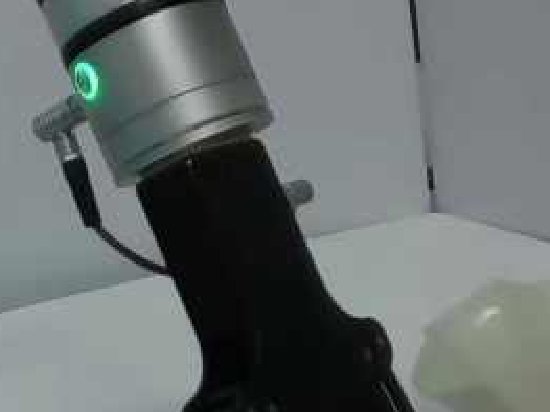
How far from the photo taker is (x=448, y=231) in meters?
0.918

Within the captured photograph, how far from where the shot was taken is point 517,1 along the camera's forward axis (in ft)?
2.727

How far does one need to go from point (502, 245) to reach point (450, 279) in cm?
7.1

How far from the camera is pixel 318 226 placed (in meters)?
0.951

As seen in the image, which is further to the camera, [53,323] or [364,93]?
[364,93]

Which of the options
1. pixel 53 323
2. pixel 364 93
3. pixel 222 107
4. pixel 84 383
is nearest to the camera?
pixel 222 107

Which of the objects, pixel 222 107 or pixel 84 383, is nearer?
pixel 222 107

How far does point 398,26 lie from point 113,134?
58.5cm

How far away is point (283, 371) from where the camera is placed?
1.235 feet

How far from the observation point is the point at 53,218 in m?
0.882

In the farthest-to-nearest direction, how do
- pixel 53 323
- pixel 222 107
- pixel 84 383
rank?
1. pixel 53 323
2. pixel 84 383
3. pixel 222 107

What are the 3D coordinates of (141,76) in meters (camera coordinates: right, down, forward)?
(-0.040, -0.039, 0.379)

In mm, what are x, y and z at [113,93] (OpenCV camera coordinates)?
(-49, -34, 382)

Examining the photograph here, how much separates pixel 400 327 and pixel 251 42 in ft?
0.900

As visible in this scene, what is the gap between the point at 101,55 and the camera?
1.258 feet

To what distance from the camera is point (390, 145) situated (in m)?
0.959

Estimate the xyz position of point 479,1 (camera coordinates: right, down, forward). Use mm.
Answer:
(137, -138, 868)

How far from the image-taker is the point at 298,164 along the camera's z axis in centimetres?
93.7

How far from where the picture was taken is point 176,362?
2.325 feet

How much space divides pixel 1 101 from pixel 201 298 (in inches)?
20.16

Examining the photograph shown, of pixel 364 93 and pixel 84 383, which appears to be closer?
pixel 84 383

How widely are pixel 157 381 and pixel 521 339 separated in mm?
207

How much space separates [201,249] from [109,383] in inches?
12.83
